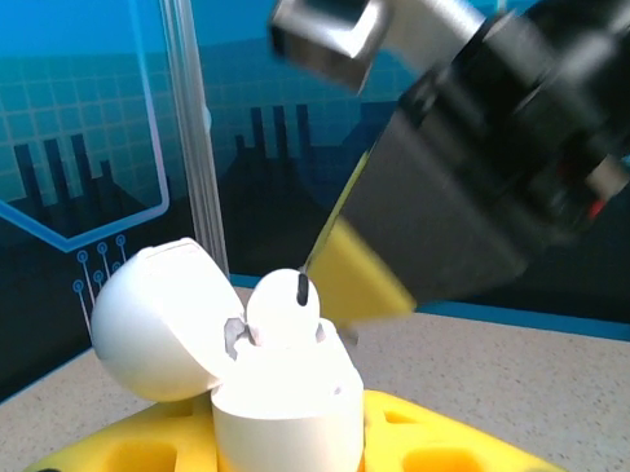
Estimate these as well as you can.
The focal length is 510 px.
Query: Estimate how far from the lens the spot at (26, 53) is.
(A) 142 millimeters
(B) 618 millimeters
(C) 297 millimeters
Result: B
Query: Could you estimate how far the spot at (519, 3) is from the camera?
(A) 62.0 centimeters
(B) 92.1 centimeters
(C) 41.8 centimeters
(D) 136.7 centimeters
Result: A
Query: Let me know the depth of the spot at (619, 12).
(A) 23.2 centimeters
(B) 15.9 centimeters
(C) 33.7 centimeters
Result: B
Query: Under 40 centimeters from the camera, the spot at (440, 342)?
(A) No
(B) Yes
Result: A
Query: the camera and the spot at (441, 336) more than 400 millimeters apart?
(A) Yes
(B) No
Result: A
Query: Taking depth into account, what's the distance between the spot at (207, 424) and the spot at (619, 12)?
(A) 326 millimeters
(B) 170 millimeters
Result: B
